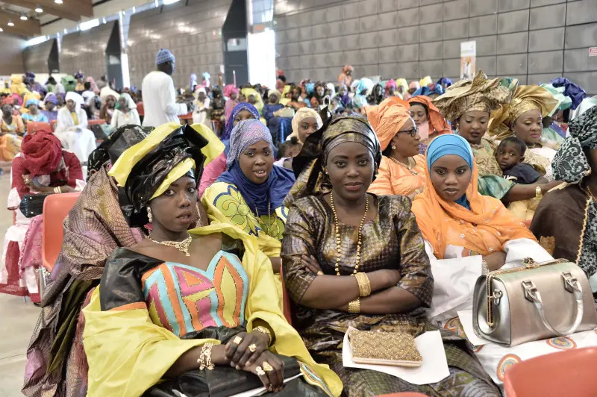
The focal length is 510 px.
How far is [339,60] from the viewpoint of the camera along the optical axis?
1647 centimetres

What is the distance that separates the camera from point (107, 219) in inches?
91.4

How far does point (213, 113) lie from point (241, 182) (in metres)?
6.10

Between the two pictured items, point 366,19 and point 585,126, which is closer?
point 585,126

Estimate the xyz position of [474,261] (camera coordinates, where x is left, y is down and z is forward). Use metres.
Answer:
(-0.76, 0.27, 2.19)

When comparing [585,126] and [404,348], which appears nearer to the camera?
[404,348]

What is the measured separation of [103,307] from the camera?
1.67 metres

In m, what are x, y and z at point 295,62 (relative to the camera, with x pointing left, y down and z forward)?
(0.12, -4.93, 18.31)

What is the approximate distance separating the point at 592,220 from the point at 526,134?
2.13m

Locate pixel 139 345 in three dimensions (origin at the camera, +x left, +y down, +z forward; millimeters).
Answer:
(501, 464, 1592)

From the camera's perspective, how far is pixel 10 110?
40.5ft

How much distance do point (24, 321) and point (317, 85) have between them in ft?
29.4

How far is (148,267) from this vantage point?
1761mm

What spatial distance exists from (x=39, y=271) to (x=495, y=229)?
296 cm

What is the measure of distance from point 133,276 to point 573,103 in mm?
6814

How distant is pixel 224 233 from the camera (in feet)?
6.71

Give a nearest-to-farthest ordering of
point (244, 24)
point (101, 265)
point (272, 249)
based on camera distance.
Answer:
point (101, 265), point (272, 249), point (244, 24)

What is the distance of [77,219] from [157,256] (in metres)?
0.70

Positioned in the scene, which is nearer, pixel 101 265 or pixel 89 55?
pixel 101 265

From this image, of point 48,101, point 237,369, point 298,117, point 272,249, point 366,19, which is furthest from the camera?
point 366,19

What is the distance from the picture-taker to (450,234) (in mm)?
2402

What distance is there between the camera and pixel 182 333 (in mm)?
1761

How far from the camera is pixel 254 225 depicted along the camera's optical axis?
286cm
